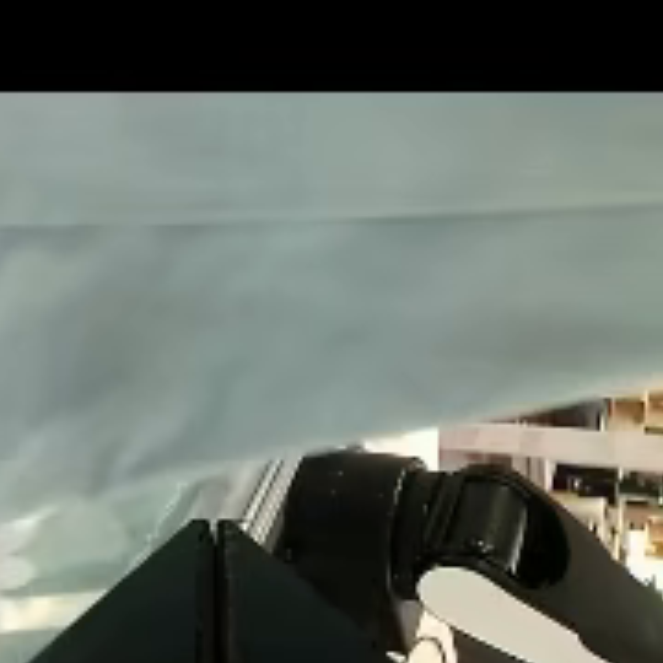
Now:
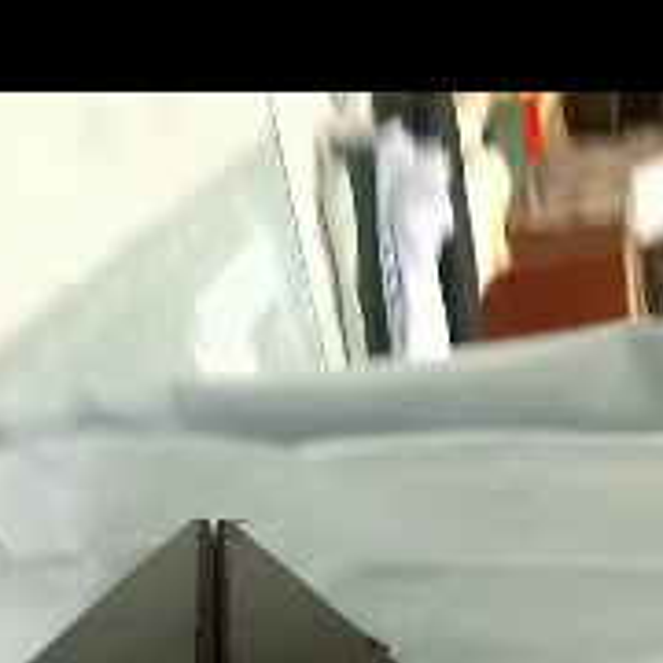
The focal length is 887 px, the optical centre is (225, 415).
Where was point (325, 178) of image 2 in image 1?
out of view
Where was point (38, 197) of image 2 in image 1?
out of view
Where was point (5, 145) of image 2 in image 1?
out of view
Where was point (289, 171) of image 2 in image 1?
out of view
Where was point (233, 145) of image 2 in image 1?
out of view
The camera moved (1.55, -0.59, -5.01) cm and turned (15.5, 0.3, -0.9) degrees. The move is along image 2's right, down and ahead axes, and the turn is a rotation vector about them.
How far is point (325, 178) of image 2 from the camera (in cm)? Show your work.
Same point in image 1: out of view, so can't triangulate
Depth by eye ≈ 72.5 cm
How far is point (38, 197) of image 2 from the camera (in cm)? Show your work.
Same point in image 1: out of view, so can't triangulate
Depth by eye ≈ 40.9 cm
